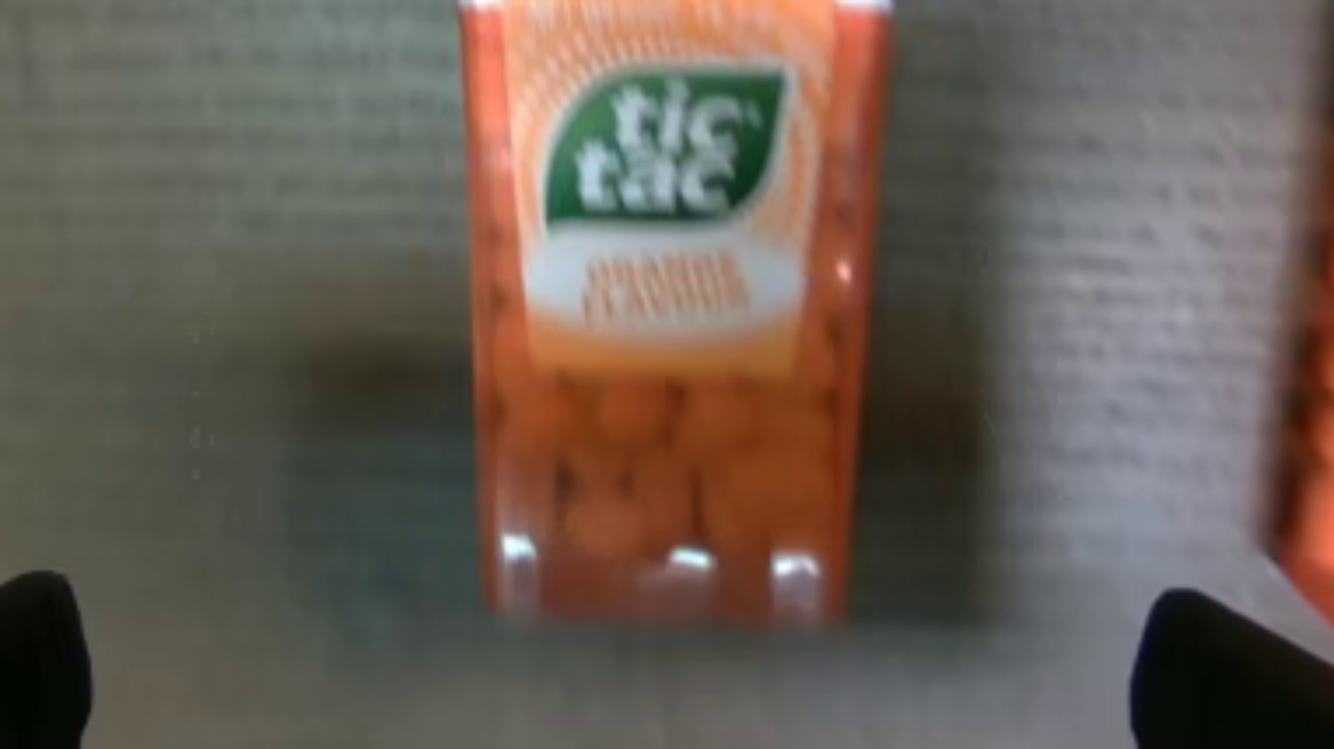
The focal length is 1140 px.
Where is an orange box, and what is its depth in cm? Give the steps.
Position in the image: (674, 82)
Endpoints: (474, 295), (866, 295)
Size in the image = 866 - 474 = 392 px
True size: about 3.6 cm
Distance = focal length * true size / size in the image = 1140 * 3.6 / 392 = 10.5 cm
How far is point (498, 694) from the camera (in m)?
0.131
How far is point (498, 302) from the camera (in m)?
0.107
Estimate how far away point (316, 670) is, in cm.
13.1
